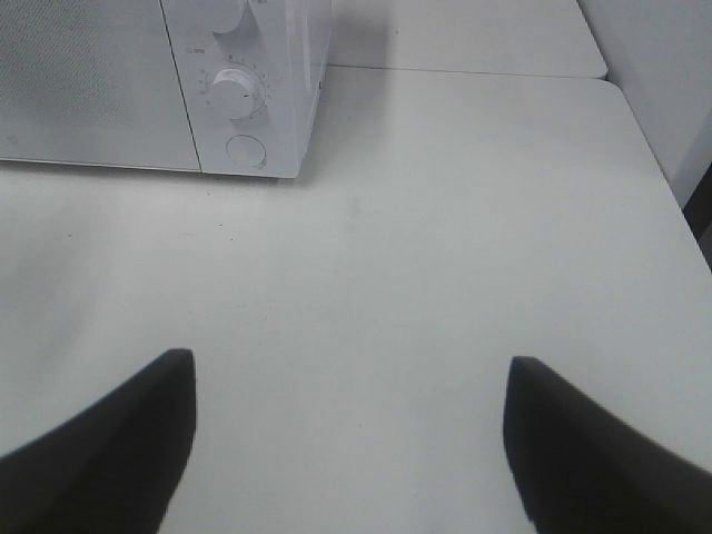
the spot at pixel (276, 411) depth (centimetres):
37.7
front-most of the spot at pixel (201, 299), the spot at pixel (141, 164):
spot at pixel (201, 299)
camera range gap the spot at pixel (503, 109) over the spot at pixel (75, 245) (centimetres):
13.2
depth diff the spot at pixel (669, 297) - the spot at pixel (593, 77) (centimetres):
-21.8
